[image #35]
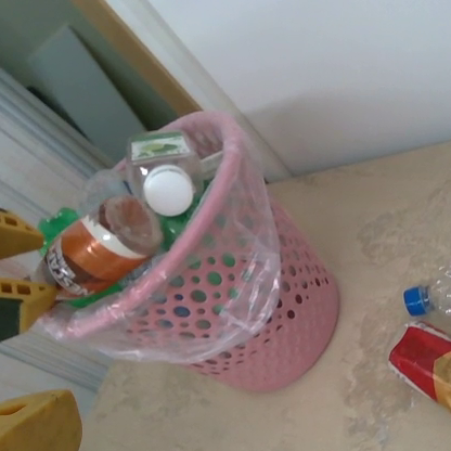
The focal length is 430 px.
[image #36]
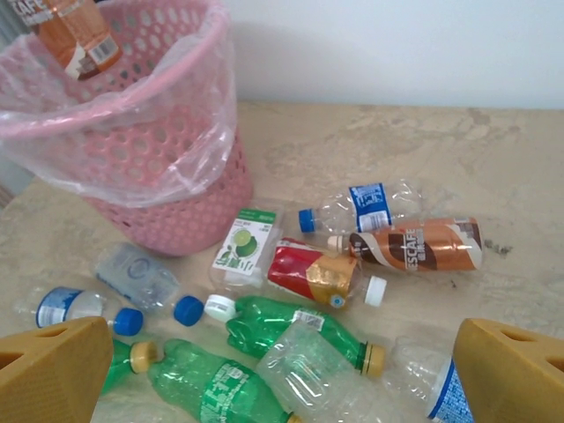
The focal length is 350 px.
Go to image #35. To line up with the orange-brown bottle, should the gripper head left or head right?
left
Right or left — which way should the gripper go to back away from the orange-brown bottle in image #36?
left
